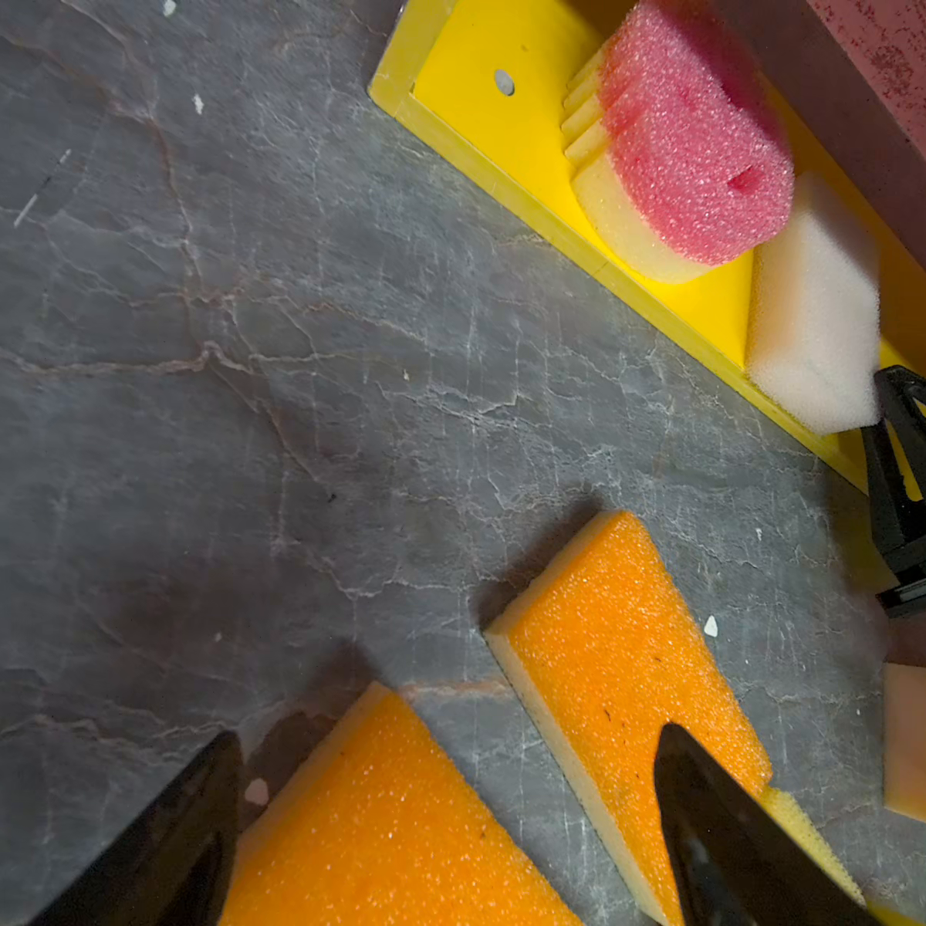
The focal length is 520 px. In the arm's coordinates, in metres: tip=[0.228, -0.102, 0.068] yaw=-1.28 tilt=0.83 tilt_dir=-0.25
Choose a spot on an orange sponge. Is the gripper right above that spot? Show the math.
Orange sponge: at (596, 641)
Spot straight below the gripper: (335, 698)
Error right in the image ≈ 0.081 m
Error up in the image ≈ 0.011 m
Image right, in the arm's axes = (cos(yaw), sin(yaw)) = (cos(-1.28), sin(-1.28)) = (0.287, -0.958)
Image up, in the arm's axes = (-sin(yaw), cos(yaw)) = (0.958, 0.287)
Move = error right · image right + error up · image up = 0.081 · (0.287, -0.958) + 0.011 · (0.958, 0.287) = (0.034, -0.074) m
New position = tip + move = (0.228, -0.102) + (0.034, -0.074) = (0.262, -0.176) m
Distance to move = √(0.034² + (-0.074)²) = 0.081 m
Lined up (within 0.02 m)? 0.081 ≥ 0.02, so no
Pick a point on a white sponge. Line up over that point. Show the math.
White sponge: at (812, 319)
Spot straight below the gripper: (335, 698)
Error right in the image ≈ 0.208 m
Error up in the image ≈ 0.140 m
Image right, in the arm's axes = (cos(yaw), sin(yaw)) = (cos(-1.28), sin(-1.28)) = (0.287, -0.958)
Image up, in the arm's axes = (-sin(yaw), cos(yaw)) = (0.958, 0.287)
Move = error right · image right + error up · image up = 0.208 · (0.287, -0.958) + 0.140 · (0.958, 0.287) = (0.194, -0.159) m
New position = tip + move = (0.228, -0.102) + (0.194, -0.159) = (0.422, -0.261) m
Distance to move = √(0.194² + (-0.159)²) = 0.251 m
Lined up already (within 0.02 m)? 0.251 ≥ 0.02, so no
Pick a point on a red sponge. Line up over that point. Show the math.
Red sponge: at (674, 136)
Spot straight below the gripper: (335, 698)
Error right in the image ≈ 0.099 m
Error up in the image ≈ 0.175 m
Image right, in the arm's axes = (cos(yaw), sin(yaw)) = (cos(-1.28), sin(-1.28)) = (0.287, -0.958)
Image up, in the arm's axes = (-sin(yaw), cos(yaw)) = (0.958, 0.287)
Move = error right · image right + error up · image up = 0.099 · (0.287, -0.958) + 0.175 · (0.958, 0.287) = (0.196, -0.045) m
New position = tip + move = (0.228, -0.102) + (0.196, -0.045) = (0.424, -0.147) m
Distance to move = √(0.196² + (-0.045)²) = 0.201 m
Lined up already (within 0.02 m)? 0.201 ≥ 0.02, so no
